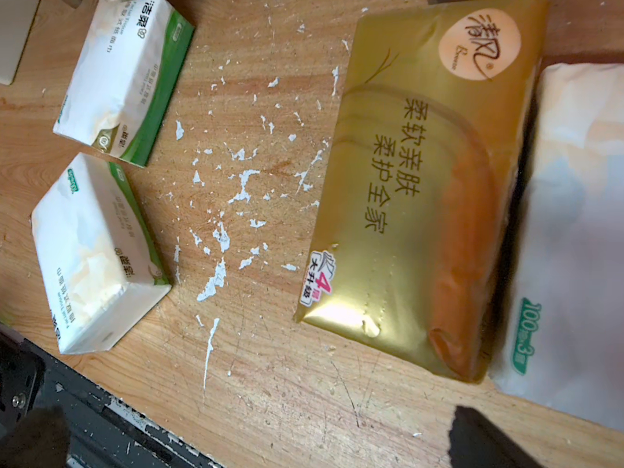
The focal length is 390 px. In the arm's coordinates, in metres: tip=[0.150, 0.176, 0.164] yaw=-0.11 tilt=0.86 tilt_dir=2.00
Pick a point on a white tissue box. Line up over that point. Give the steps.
White tissue box: at (106, 282)
Going straight down, the gripper lands at: (403, 366)
Error right in the image ≈ -0.202 m
Error up in the image ≈ 0.048 m
Image right, in the arm's axes = (cos(yaw), sin(yaw)) = (cos(-0.11), sin(-0.11)) = (0.994, -0.110)
Image up, in the arm's axes = (-sin(yaw), cos(yaw)) = (0.110, 0.994)
Move = error right * image right + error up * image up = -0.202 * (0.994, -0.110) + 0.048 * (0.110, 0.994) = (-0.196, 0.070) m
New position = tip + move = (0.150, 0.176) + (-0.196, 0.070) = (-0.046, 0.246) m
Length of the move = sqrt((-0.196)^2 + 0.070^2) = 0.208 m
Already lined up (within 0.02 m)? 0.208 >= 0.02, so no
